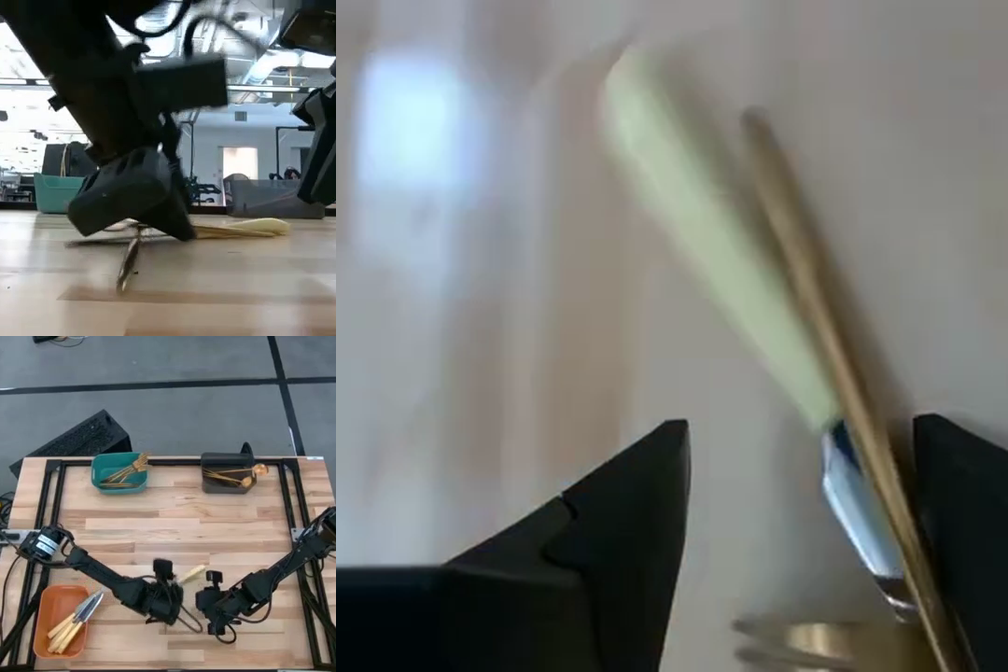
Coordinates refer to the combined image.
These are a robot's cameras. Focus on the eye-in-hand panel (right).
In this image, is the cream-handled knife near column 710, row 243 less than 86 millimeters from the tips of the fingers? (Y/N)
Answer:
Y
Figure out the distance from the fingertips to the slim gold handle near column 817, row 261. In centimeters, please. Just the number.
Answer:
3.4
